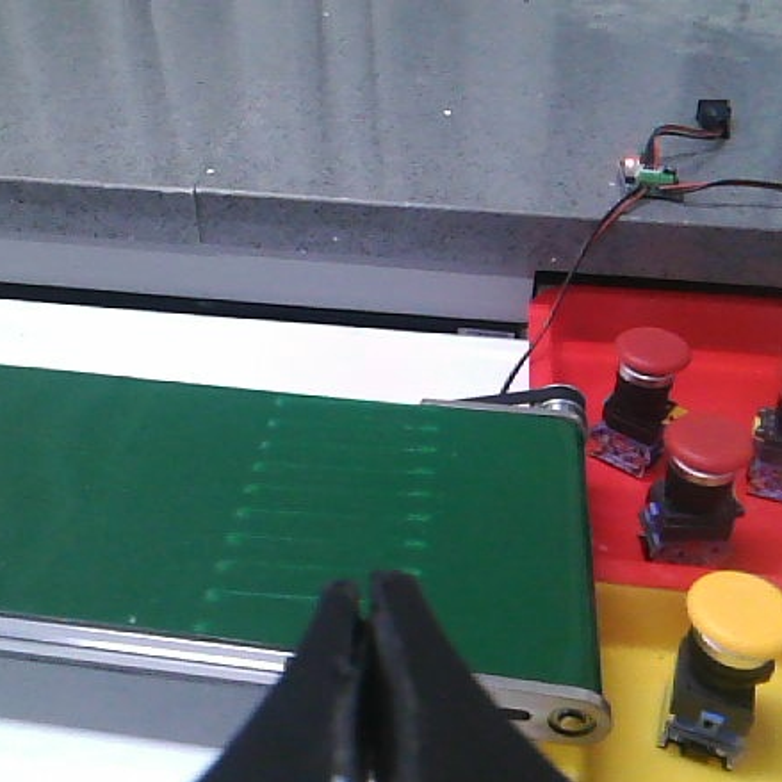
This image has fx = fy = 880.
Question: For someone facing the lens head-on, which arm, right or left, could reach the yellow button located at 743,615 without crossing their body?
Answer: left

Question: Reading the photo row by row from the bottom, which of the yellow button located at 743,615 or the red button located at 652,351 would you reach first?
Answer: the yellow button

